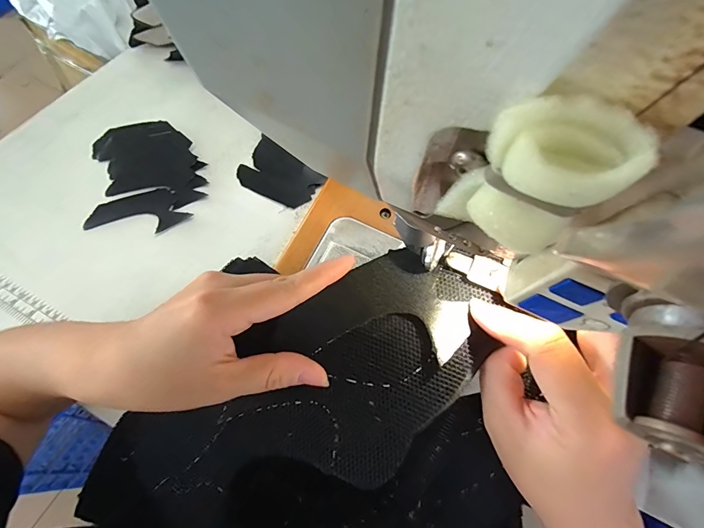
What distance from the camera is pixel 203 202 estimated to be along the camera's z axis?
1.447 ft

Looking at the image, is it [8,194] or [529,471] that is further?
[8,194]

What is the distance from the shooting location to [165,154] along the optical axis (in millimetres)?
458

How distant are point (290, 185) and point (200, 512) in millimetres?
344

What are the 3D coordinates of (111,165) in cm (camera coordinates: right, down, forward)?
(-30.6, -12.5, 45.4)

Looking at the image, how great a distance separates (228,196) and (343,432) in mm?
343

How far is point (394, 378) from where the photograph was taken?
0.196 metres

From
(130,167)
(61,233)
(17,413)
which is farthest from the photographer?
(130,167)

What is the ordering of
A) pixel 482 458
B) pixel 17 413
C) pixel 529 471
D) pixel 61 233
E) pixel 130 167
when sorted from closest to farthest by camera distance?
pixel 529 471, pixel 482 458, pixel 17 413, pixel 61 233, pixel 130 167

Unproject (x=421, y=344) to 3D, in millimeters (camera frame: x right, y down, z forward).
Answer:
(37, 43, 198)

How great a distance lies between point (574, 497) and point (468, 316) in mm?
87

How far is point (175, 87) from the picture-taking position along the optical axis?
52.3cm

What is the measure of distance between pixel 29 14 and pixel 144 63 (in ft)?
1.720

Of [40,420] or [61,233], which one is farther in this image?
[61,233]

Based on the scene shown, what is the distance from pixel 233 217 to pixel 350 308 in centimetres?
28.3

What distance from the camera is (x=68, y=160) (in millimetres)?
449

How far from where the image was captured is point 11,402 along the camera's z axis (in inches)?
10.07

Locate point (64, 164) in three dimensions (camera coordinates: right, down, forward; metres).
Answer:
(-0.361, -0.124, 0.445)

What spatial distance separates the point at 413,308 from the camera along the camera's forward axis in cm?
20.1

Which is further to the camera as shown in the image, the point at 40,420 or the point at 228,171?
the point at 228,171

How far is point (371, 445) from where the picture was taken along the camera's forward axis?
0.190m

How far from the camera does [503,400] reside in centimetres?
18.6

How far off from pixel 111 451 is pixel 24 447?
2.38 inches
